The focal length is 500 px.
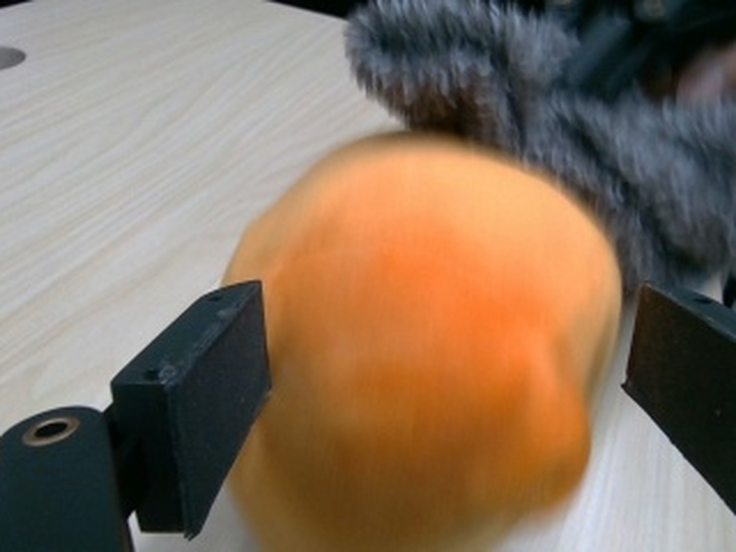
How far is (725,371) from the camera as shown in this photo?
0.070 m

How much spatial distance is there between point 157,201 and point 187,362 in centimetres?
23.4

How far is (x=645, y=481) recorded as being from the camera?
0.575 feet

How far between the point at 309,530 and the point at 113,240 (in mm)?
205

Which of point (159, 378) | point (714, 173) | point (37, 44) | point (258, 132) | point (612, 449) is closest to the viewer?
point (159, 378)

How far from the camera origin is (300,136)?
1.096 ft

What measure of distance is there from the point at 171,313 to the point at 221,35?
0.326 metres

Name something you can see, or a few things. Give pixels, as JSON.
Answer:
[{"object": "orange ball", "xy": [424, 346]}]

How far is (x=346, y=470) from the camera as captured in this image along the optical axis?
0.312 feet

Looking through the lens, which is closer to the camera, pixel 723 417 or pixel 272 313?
pixel 723 417

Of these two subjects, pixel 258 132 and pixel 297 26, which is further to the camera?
pixel 297 26

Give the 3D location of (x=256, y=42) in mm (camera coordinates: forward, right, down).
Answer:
(445, -97, -205)

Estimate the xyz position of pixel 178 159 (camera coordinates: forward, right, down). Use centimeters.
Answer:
(30.7, -11.3, -6.9)

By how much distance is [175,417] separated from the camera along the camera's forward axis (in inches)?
2.55

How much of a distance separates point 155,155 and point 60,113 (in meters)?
0.083

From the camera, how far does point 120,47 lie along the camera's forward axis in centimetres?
42.1

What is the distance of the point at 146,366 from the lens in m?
0.068

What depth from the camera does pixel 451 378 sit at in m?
0.101
